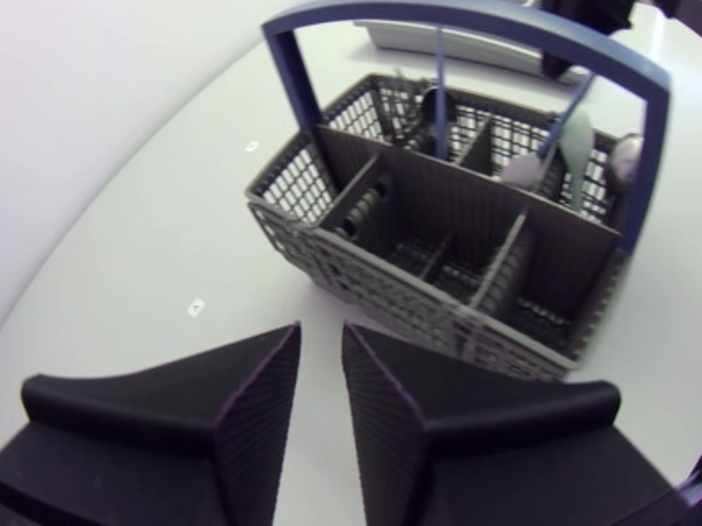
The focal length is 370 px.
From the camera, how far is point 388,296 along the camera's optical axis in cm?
20.4

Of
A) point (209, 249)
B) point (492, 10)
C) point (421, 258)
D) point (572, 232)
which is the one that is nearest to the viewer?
point (492, 10)

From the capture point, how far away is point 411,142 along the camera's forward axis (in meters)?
0.256

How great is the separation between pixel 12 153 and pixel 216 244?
0.405 metres

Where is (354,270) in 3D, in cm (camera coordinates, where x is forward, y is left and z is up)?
(20.8, -0.2, -0.4)

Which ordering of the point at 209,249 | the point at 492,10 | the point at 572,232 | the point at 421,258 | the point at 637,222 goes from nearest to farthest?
the point at 492,10 < the point at 637,222 < the point at 572,232 < the point at 421,258 < the point at 209,249

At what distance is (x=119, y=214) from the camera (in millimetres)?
475

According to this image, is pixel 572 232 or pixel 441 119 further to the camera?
pixel 441 119

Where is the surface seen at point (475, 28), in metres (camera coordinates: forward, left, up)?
(0.112, -0.048, 0.085)

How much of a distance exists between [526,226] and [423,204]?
79 millimetres

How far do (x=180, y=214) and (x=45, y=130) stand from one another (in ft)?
1.013

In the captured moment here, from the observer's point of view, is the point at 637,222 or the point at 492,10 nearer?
the point at 492,10

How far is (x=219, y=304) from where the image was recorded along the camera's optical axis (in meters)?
0.340

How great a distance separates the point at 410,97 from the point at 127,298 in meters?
0.368

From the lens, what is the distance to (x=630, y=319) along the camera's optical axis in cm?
23.1

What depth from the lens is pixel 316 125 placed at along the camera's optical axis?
0.251m

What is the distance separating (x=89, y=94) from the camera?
0.461m

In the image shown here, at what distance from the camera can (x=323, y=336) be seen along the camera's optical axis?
0.976 feet

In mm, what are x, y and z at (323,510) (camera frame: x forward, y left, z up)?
(222, 16, -176)

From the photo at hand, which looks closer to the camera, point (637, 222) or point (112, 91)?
point (637, 222)

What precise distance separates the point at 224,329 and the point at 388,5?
290 mm

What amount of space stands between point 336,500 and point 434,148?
26.0cm

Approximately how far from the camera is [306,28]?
657 millimetres
